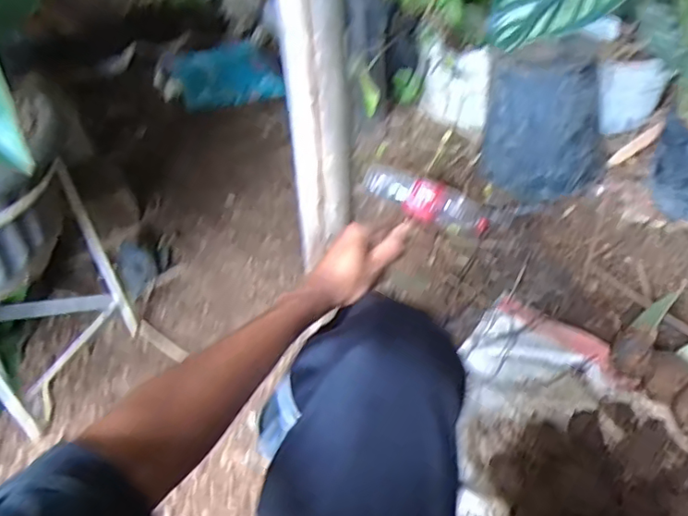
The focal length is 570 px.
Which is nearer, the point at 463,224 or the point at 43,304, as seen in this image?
the point at 43,304

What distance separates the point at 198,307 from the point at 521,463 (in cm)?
71.9

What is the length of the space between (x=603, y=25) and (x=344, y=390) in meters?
1.452

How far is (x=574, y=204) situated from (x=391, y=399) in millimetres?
1115

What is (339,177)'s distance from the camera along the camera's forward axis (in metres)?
0.644

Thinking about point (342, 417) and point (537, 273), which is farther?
point (537, 273)

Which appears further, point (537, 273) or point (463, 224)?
point (463, 224)

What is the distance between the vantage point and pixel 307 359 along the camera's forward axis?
49.4cm

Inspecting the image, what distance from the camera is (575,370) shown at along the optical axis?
0.992 m

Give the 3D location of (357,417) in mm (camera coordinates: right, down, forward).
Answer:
(12, 118, 425)

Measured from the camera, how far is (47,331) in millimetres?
1142

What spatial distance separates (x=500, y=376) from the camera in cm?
100.0

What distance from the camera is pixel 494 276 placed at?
1.212 meters

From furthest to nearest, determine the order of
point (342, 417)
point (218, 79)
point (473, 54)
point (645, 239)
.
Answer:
point (218, 79), point (473, 54), point (645, 239), point (342, 417)

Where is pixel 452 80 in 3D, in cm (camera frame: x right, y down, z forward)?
(30.2, -48.9, 155.8)

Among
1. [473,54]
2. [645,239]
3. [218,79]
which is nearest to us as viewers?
[645,239]

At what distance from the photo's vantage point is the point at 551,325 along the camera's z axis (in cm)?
107.6

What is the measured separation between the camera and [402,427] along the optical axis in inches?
16.52

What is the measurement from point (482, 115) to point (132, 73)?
114.9cm

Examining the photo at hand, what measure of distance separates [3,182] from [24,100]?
0.637 ft

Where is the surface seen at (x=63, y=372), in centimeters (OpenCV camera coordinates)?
(-49.5, 20.3, 107.2)

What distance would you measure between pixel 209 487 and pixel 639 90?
138.4cm

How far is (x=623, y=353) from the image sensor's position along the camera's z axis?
97.6 centimetres
